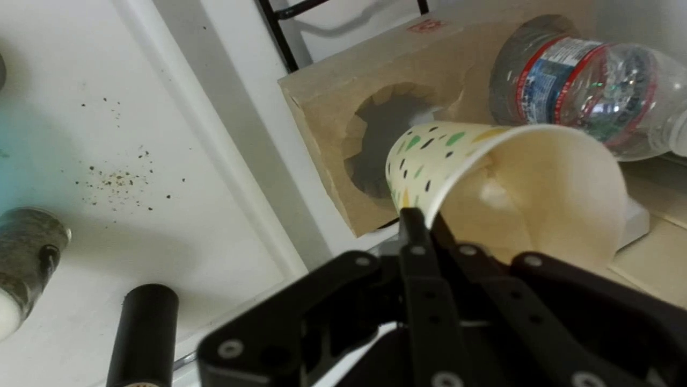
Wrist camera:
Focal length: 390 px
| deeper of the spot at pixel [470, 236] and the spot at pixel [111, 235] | The spot at pixel [111, 235] |
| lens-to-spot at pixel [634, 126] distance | 20.9 cm |
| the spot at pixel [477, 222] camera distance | 21.7 cm |
